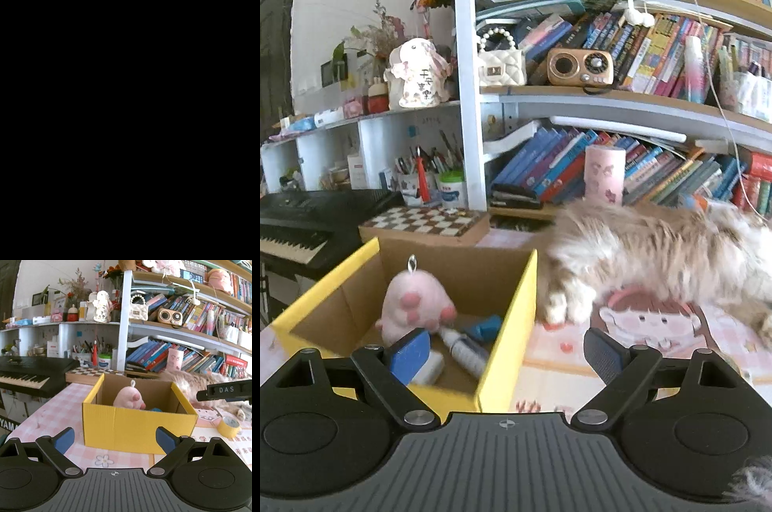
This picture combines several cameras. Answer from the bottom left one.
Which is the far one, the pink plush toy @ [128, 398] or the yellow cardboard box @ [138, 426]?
pink plush toy
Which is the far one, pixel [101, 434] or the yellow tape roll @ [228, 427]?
yellow tape roll @ [228, 427]
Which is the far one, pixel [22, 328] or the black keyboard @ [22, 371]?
pixel [22, 328]
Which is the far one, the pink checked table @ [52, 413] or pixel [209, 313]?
pixel [209, 313]
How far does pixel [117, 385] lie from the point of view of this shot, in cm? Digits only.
46.5
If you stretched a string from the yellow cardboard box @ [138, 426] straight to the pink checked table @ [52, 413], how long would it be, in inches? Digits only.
11.1
